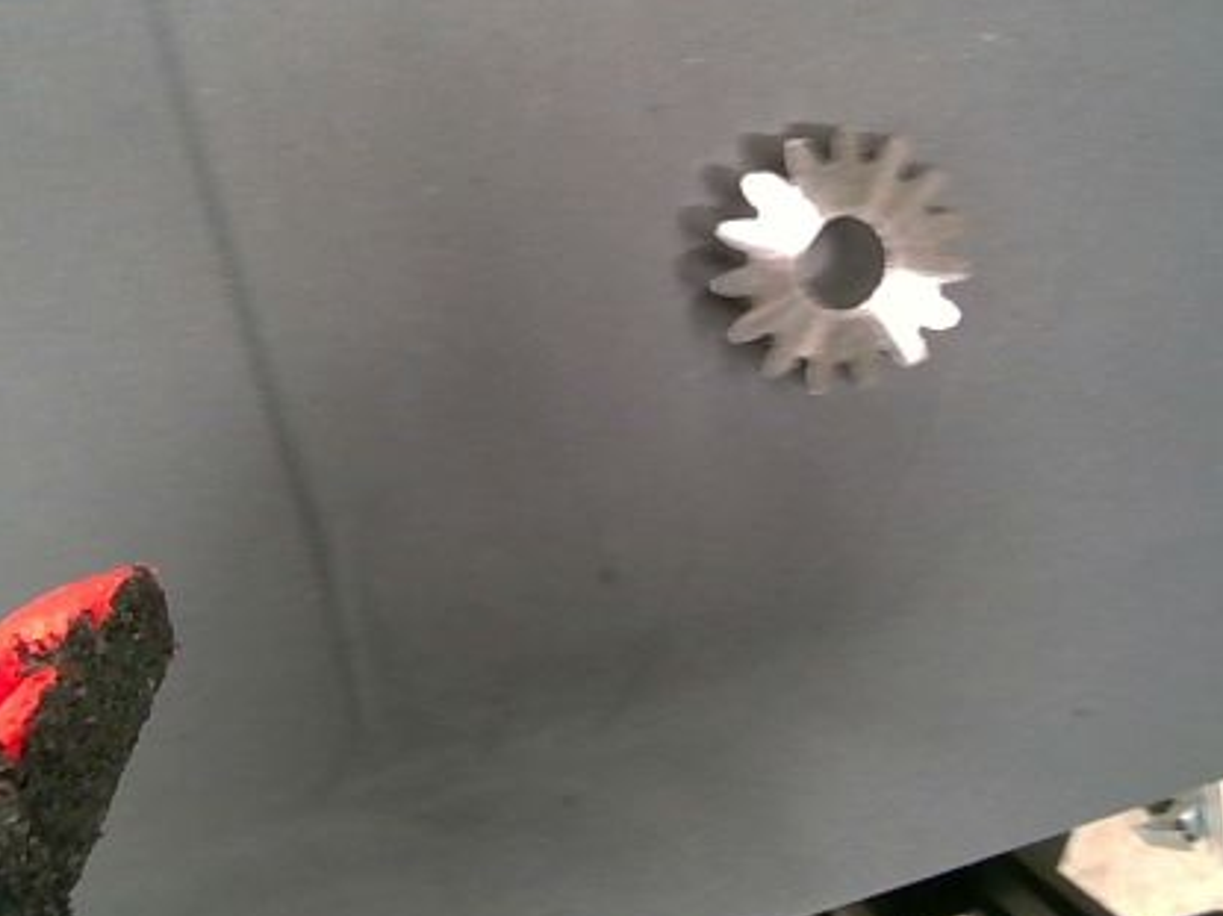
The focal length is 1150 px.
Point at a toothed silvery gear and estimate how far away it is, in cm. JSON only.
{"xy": [861, 198], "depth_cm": 16.9}
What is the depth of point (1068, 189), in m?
0.201
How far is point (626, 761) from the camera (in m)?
0.205
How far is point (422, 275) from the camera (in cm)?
18.1
